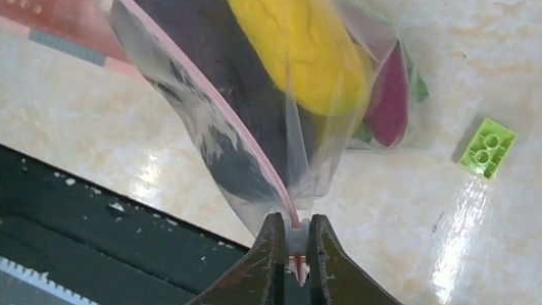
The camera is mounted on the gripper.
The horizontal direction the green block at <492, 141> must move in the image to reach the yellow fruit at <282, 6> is left.
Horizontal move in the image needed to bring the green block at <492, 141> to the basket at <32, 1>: left.
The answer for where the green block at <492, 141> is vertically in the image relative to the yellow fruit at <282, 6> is down.
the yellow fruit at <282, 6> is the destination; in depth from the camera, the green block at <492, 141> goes closer
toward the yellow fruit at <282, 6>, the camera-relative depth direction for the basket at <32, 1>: closer
